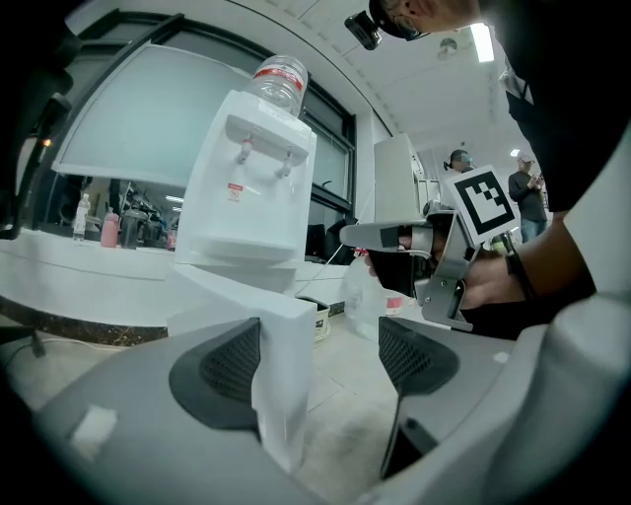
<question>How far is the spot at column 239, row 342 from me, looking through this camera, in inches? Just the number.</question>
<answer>2.5</answer>
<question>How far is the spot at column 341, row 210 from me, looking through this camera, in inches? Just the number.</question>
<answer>64.7</answer>
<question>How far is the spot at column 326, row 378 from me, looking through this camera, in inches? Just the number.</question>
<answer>17.3</answer>
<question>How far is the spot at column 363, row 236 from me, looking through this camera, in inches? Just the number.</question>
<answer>6.5</answer>
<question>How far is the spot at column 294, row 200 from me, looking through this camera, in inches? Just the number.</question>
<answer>15.8</answer>
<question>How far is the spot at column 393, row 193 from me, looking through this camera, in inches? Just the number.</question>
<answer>53.4</answer>
